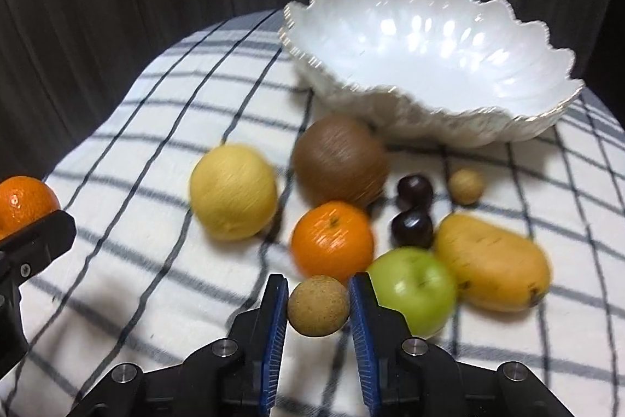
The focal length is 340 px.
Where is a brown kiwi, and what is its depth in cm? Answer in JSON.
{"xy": [338, 160], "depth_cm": 19.6}
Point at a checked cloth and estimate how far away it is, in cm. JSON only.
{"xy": [143, 288], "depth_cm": 18.8}
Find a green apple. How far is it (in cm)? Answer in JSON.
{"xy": [410, 283], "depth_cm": 14.5}
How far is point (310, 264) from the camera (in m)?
0.173
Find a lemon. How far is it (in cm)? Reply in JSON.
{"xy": [234, 195], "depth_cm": 17.8}
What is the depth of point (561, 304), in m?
0.169
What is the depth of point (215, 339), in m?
0.168
